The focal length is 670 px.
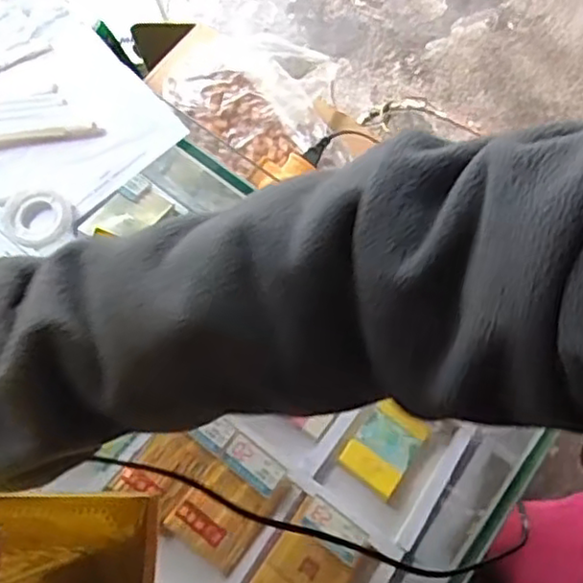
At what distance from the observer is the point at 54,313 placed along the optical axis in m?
0.303

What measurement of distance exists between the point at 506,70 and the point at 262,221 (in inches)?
51.42

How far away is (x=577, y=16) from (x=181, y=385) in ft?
4.850

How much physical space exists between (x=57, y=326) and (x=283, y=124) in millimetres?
486

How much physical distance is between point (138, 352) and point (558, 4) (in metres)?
1.492

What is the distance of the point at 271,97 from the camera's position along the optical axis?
727 millimetres

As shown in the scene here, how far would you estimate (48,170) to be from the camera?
50.3cm

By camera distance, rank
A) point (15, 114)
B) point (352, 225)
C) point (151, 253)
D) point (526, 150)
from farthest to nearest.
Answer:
point (15, 114), point (151, 253), point (352, 225), point (526, 150)

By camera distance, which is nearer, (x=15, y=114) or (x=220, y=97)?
(x=15, y=114)

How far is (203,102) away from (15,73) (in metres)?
0.239

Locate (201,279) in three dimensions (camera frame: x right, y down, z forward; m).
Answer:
(-0.039, -0.006, 0.289)

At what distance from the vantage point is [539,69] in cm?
141.9

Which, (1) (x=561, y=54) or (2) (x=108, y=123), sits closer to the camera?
(2) (x=108, y=123)

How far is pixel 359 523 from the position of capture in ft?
1.934

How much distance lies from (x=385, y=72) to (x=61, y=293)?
125.6cm

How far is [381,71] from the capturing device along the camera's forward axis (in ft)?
4.685

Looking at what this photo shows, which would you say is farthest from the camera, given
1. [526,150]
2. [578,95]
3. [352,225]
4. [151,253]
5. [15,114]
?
[578,95]

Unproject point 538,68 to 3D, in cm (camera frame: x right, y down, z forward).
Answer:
(54.7, -49.3, 141.6)

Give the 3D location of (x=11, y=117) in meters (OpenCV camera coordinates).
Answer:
(-0.214, -0.134, 0.506)

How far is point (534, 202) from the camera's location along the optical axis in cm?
22.5

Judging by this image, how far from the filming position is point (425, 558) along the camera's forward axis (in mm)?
583

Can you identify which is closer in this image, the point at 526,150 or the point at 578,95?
the point at 526,150

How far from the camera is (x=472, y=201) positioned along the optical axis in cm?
25.9
